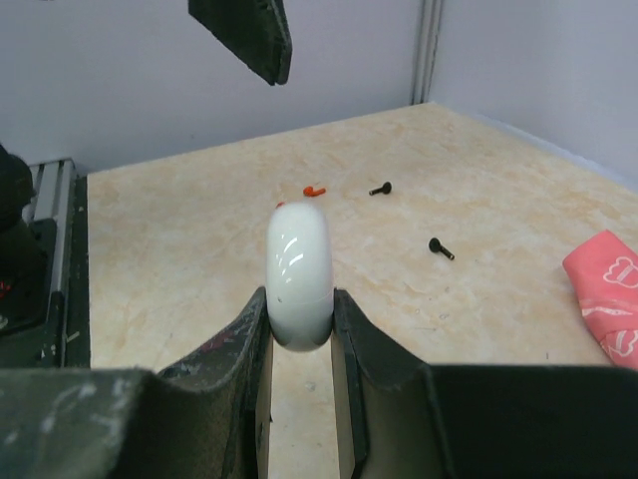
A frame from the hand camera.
Let me know the depth of the white charging case at (299, 271). Answer in a sentence.
Its depth is about 11.3 centimeters.

Let me know the depth of the earbuds at (441, 247). Answer in a sentence.
Its depth is about 44.7 centimeters.

Let me know the depth of the surface at (606, 323). Answer in a sentence.
Its depth is about 32.2 centimeters.

